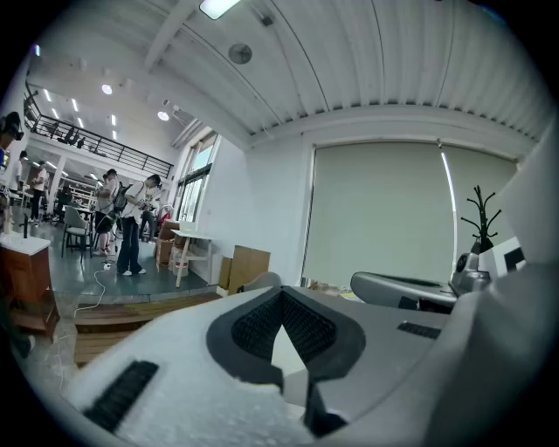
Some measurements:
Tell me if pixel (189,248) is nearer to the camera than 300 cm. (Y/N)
Y
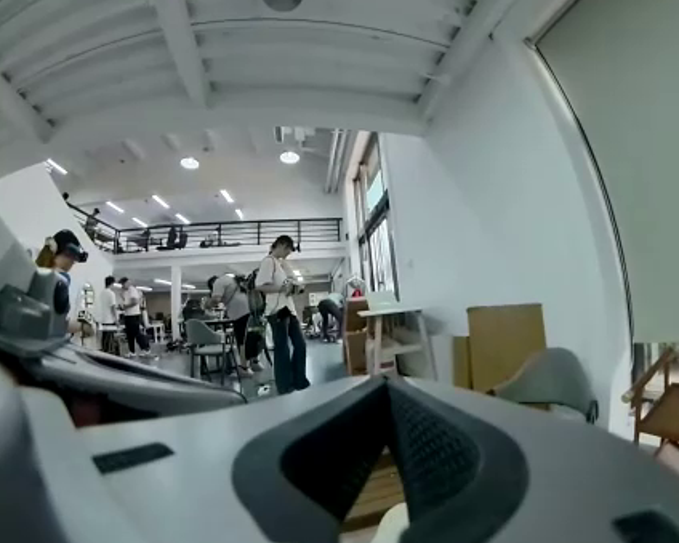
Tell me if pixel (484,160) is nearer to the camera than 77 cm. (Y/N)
N
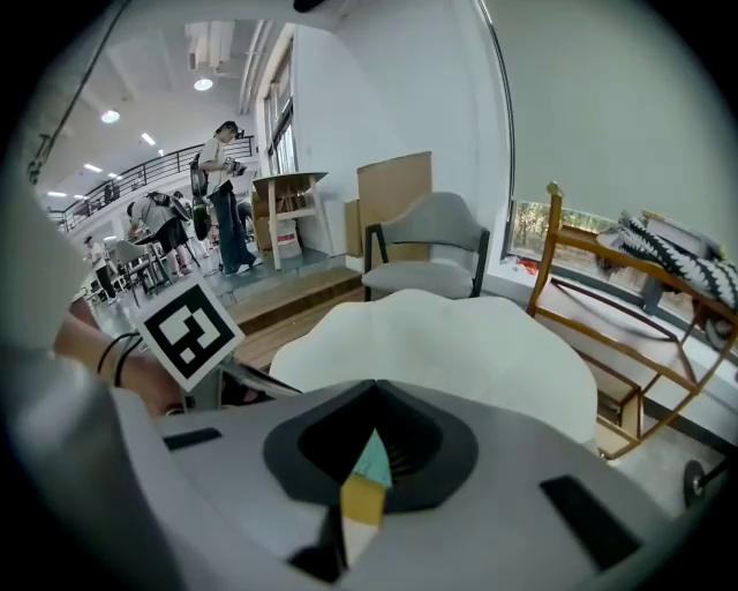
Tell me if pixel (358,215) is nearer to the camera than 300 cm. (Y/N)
Y
